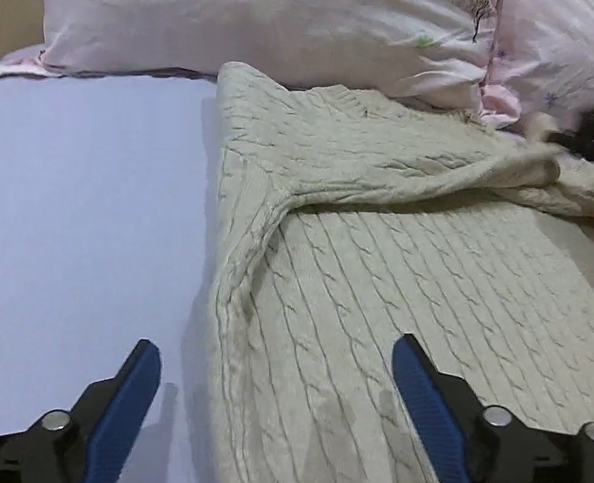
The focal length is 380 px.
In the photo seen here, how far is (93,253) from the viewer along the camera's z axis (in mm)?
162

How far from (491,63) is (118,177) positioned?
0.483 metres

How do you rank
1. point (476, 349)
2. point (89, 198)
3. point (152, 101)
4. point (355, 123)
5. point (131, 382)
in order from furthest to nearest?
point (355, 123) → point (152, 101) → point (89, 198) → point (476, 349) → point (131, 382)

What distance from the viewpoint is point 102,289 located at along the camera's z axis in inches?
5.92

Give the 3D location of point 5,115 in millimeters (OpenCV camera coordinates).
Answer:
(-244, -108, 233)

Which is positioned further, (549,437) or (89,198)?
(89,198)

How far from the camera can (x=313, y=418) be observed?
12.7 cm

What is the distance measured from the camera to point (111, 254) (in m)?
0.164

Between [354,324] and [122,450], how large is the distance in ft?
0.366

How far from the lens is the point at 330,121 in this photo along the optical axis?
30.1cm

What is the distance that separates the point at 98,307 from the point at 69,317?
0.047ft

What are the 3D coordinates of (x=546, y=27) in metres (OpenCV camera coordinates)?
(0.338, -0.284, 0.357)

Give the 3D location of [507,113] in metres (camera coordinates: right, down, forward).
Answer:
(0.279, -0.167, 0.418)

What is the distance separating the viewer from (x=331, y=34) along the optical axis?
310 mm

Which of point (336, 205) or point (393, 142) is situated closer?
point (336, 205)

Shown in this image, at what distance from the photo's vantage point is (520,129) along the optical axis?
445mm

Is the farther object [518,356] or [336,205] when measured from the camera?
[336,205]

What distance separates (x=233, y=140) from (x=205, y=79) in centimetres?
14.6

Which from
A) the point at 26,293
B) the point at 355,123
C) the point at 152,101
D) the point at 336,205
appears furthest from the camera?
the point at 355,123

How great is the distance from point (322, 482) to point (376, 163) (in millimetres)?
201

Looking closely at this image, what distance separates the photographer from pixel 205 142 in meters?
0.242

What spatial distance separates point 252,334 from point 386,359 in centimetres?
5.8

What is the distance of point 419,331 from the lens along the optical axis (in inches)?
6.53
